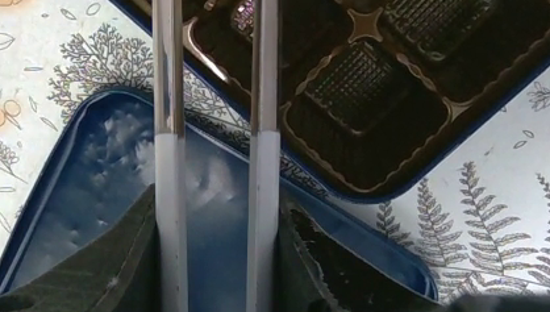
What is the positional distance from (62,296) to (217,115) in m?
0.180

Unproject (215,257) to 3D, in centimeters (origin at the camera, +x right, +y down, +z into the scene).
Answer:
(-2.9, 4.8, 27.5)

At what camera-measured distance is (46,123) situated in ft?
0.853

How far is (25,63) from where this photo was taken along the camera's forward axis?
0.822ft

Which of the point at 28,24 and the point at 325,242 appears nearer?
the point at 325,242

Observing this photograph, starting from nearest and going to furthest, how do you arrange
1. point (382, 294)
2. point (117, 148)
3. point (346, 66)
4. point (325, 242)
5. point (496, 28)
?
point (382, 294)
point (325, 242)
point (496, 28)
point (346, 66)
point (117, 148)

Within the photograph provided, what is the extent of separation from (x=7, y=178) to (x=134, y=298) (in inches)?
8.80

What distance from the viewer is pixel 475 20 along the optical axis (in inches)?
8.91

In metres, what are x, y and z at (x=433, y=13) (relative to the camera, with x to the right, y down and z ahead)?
(0.062, -0.056, 0.227)

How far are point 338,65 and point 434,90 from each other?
0.168ft

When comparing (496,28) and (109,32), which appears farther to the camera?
(109,32)

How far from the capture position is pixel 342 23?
0.197 metres

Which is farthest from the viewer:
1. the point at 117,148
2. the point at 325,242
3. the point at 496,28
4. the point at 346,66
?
the point at 117,148

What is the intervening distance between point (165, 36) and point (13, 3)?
16.5 cm

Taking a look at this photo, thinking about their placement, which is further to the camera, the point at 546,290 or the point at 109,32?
the point at 546,290

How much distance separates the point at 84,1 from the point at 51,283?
0.609ft

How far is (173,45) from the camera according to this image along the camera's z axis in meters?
0.114

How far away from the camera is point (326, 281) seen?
0.086 m

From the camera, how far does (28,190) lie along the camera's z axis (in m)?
0.273

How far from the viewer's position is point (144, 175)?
0.262 meters

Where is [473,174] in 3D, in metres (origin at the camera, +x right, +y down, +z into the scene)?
(0.084, 0.008, 0.252)

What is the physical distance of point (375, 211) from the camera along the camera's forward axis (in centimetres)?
26.1

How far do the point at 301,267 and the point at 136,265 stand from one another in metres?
0.026
